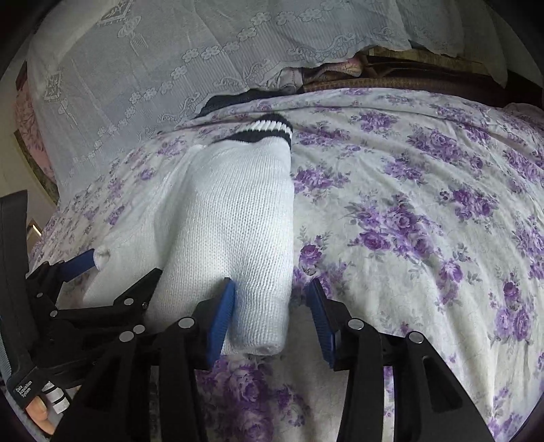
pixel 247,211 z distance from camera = 5.1 inches
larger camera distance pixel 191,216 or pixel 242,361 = pixel 191,216
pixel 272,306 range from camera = 4.0 inches
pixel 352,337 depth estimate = 2.7 inches
